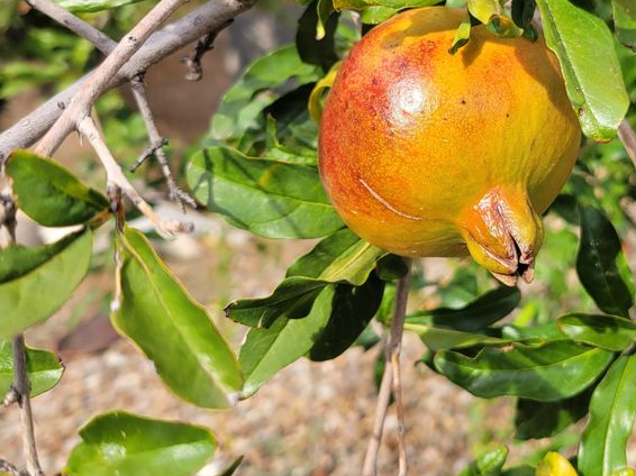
Along the camera's viewing axis, the ripening pomegranate at 448,140 is 0.286 m out.
The surface at 496,194 has a depth from the camera of 0.291 m.
In this image, the depth of the surface at 480,194 is roughly 0.292 m.
The distance from the camera to the surface at 142,438 comes out to 0.268 m.
The estimated depth of the surface at 71,226 from the camera is 0.256 m.
